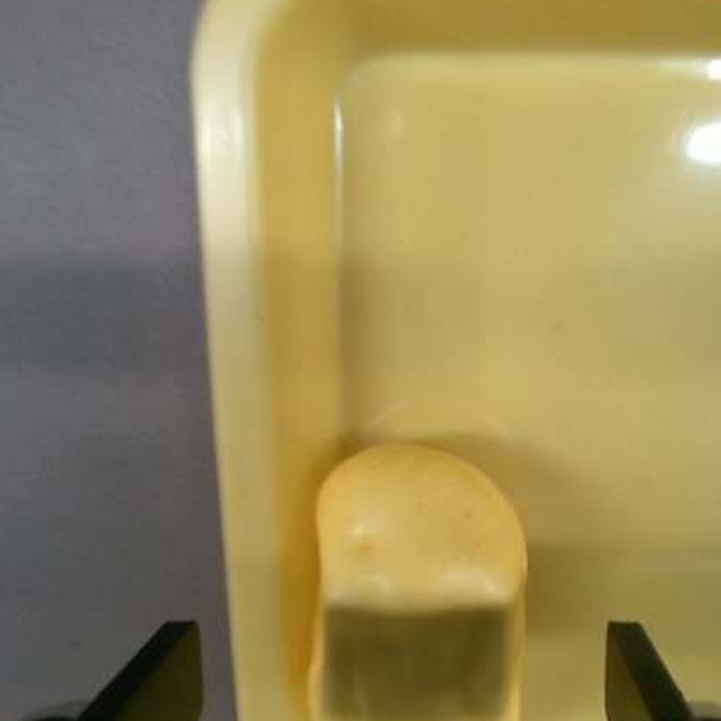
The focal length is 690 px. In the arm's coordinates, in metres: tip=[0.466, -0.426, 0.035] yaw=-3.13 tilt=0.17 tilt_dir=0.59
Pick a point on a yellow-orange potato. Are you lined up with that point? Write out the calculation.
Yellow-orange potato: at (415, 587)
Going straight down, the gripper lands at: (410, 652)
Gap right in the picture ≈ 0.002 m
Gap up in the picture ≈ 0.018 m
Picture right, in the arm's axes = (cos(yaw), sin(yaw)) = (cos(-3.13), sin(-3.13)) = (-1.000, -0.012)
Picture up, in the arm's axes = (-sin(yaw), cos(yaw)) = (0.012, -1.000)
Move = gap right × picture right + gap up × picture up = 0.002 × (-1.000, -0.012) + 0.018 × (0.012, -1.000) = (-0.002, -0.018) m
New position = tip + move = (0.466, -0.426) + (-0.002, -0.018) = (0.464, -0.444) m
Distance to move = √((-0.002)² + (-0.018)²) = 0.018 m
Lined up (within 0.02 m)? 0.018 < 0.02, so yes
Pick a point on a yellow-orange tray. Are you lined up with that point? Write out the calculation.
Yellow-orange tray: at (691, 365)
Going straight down, the gripper lands at: (410, 652)
Gap right in the picture ≈ 0.071 m
Gap up in the picture ≈ 0.067 m
Picture right, in the arm's axes = (cos(yaw), sin(yaw)) = (cos(-3.13), sin(-3.13)) = (-1.000, -0.012)
Picture up, in the arm's axes = (-sin(yaw), cos(yaw)) = (0.012, -1.000)
Move = gap right × picture right + gap up × picture up = 0.071 × (-1.000, -0.012) + 0.067 × (0.012, -1.000) = (-0.070, -0.068) m
New position = tip + move = (0.466, -0.426) + (-0.070, -0.068) = (0.396, -0.494) m
Distance to move = √((-0.070)² + (-0.068)²) = 0.098 m
Lined up (within 0.02 m)? 0.098 ≥ 0.02, so no
